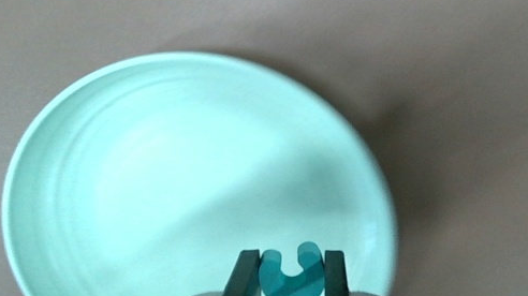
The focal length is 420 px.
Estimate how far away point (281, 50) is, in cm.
21.2
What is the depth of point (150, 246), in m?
0.237
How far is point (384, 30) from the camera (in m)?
0.208
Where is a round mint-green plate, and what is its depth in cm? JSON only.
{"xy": [171, 163], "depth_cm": 22.4}
